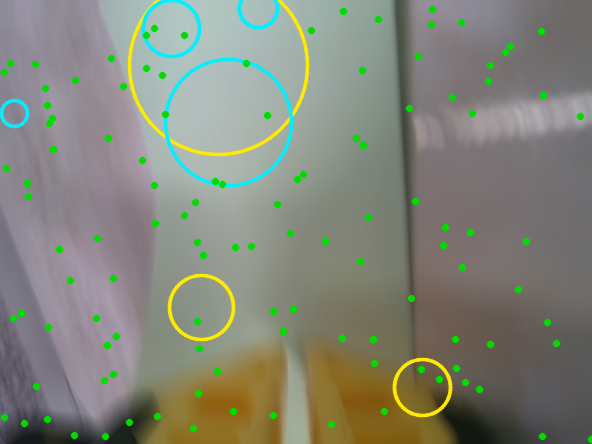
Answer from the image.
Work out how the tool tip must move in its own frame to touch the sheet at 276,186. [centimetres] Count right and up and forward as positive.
[-0.5, 4.5, 0.8]

